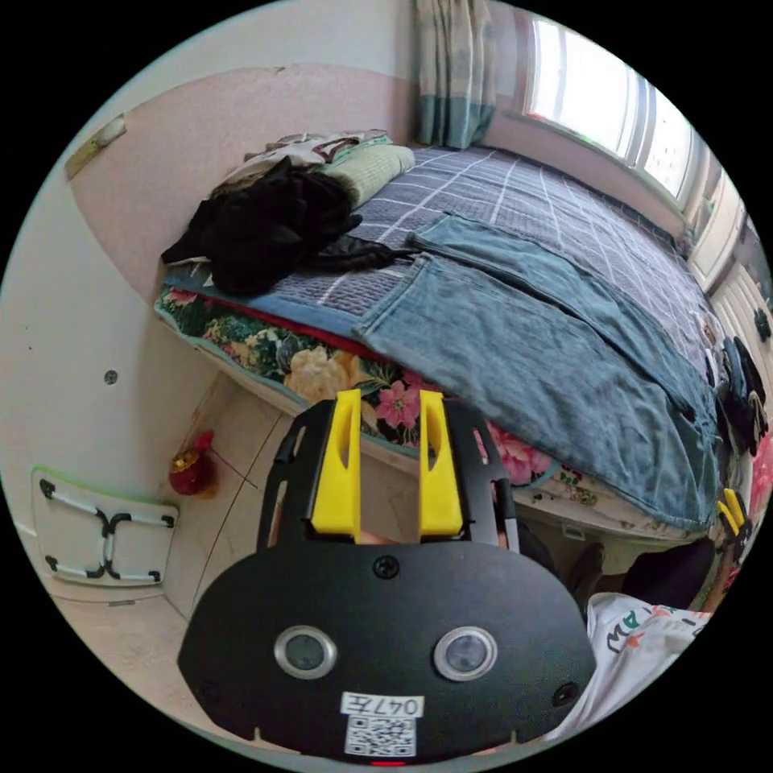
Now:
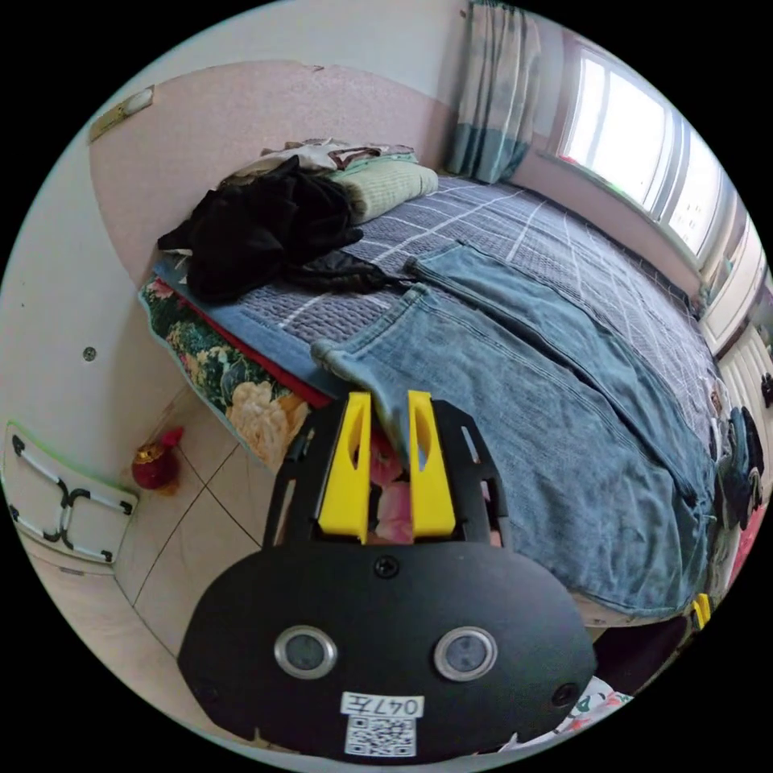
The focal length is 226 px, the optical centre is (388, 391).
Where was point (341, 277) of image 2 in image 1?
[359, 257]
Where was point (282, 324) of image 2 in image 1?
[320, 301]
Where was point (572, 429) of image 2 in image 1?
[563, 349]
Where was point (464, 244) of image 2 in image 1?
[451, 214]
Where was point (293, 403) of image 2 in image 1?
[347, 358]
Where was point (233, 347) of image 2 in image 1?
[280, 327]
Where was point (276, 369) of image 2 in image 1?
[326, 335]
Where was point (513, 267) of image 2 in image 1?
[497, 228]
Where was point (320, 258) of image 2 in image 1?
[332, 244]
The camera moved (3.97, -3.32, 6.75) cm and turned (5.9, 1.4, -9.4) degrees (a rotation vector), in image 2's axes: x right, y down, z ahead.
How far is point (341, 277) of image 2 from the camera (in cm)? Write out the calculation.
Match in image 1: (359, 257)
Lens distortion: too large to triangulate
Depth by eye ≈ 27.5 cm
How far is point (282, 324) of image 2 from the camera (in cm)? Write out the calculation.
Match in image 1: (320, 301)
Lens distortion: too large to triangulate
Depth by eye ≈ 24.0 cm
